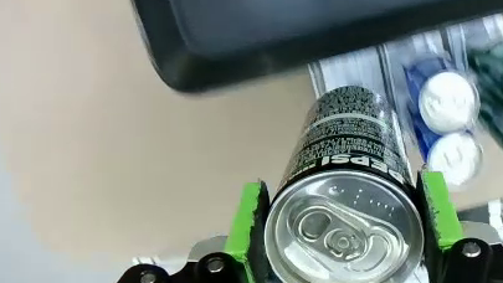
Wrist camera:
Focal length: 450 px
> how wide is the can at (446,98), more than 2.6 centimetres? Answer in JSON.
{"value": true}
